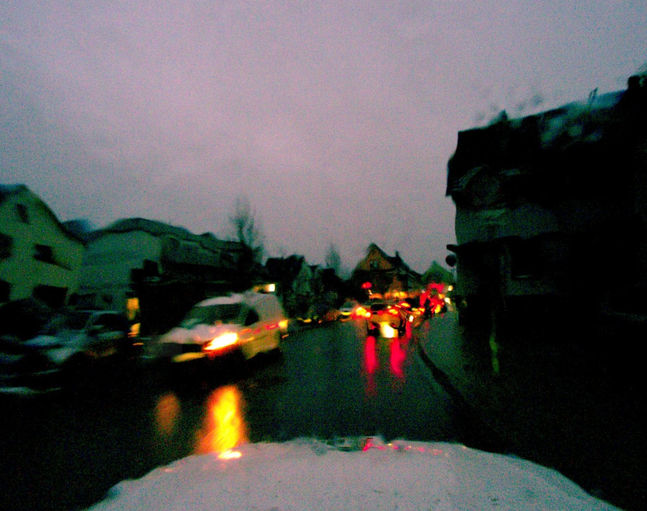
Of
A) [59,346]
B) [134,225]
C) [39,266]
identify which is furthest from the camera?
[134,225]

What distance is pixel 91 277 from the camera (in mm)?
39369

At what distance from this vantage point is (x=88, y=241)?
39822mm

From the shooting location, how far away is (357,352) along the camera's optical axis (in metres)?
10.6

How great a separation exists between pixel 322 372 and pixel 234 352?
2.15 metres

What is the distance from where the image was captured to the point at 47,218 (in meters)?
28.2

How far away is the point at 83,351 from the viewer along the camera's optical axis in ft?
27.8

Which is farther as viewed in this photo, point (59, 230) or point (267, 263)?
point (59, 230)

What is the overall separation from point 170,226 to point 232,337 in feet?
120

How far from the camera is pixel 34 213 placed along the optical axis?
1069 inches

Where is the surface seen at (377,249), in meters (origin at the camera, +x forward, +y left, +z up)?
(76.05, -11.13, 1.15)

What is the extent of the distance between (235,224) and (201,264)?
26.2 meters

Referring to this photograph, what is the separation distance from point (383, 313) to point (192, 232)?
3370 cm

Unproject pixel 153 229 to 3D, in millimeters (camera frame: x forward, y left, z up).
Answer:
(39332, 17228, 2499)

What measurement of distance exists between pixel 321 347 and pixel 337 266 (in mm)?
20955

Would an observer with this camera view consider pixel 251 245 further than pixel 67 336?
Yes

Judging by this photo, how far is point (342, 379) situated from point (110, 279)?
38.2 metres

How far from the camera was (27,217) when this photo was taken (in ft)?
87.4

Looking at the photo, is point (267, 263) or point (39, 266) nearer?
point (267, 263)

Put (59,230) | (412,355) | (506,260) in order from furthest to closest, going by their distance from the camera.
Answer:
(59,230) → (506,260) → (412,355)

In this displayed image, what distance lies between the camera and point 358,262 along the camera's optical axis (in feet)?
252

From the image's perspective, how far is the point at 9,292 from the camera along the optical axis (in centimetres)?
2452

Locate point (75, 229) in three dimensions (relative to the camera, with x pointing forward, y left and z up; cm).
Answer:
(4038, 2562, 254)
